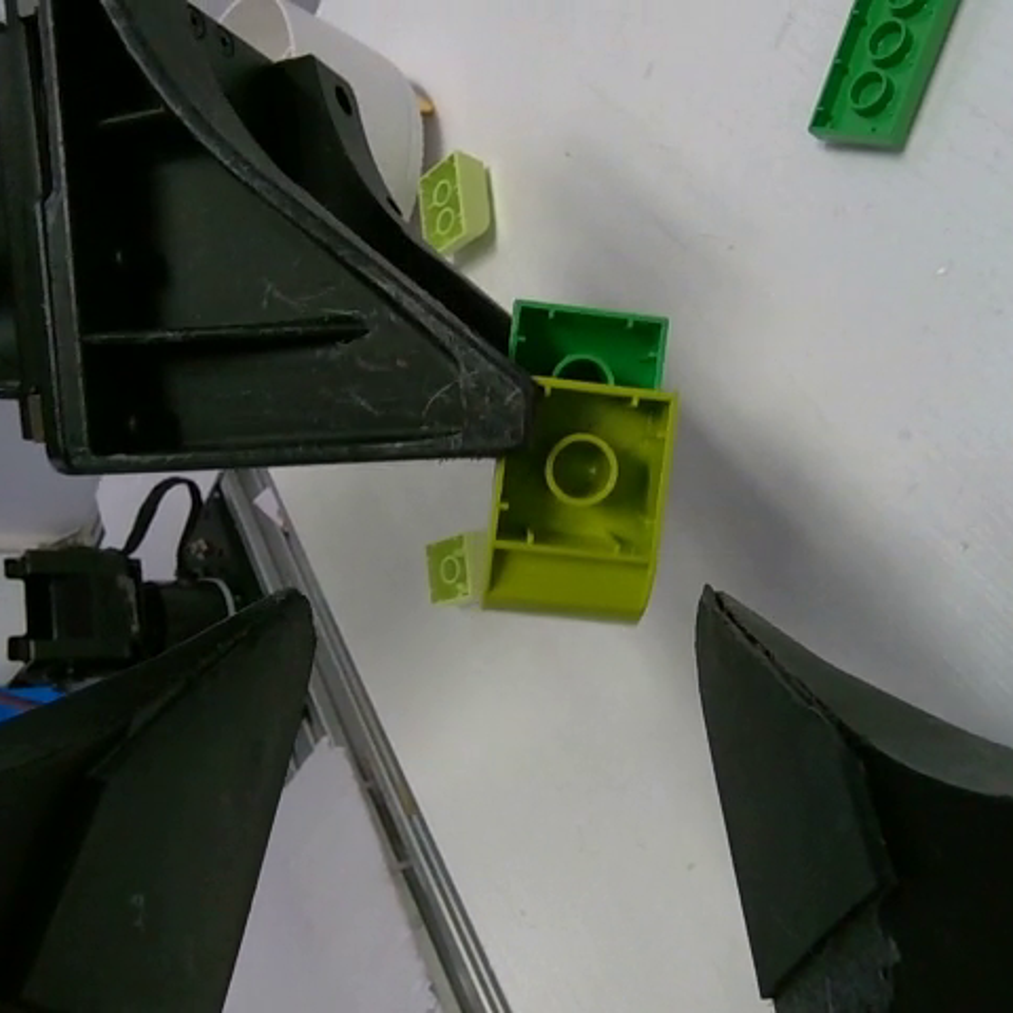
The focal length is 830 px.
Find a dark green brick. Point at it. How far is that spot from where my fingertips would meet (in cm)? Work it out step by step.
Where the fingertips would meet: at (503, 611), depth ≈ 14.9 cm
Dark green brick: at (589, 342), depth ≈ 16.9 cm
Forward = object depth - fingertip depth = 16.9 - 14.9 = 2.0 cm
Right of the fingertips ≈ 1.7 cm
Down from the fingertips ≈ -5.3 cm
Distance = sqrt(forward^2 + right^2 + down^2) = sqrt(2.0^2 + 1.7^2 + (-5.3)^2) = 5.9 cm
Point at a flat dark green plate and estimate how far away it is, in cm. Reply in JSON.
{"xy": [885, 66], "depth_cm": 27.6}
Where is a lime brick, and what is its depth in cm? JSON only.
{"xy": [585, 503], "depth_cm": 15.1}
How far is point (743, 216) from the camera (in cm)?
32.0
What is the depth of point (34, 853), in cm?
6.8
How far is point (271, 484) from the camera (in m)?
0.611
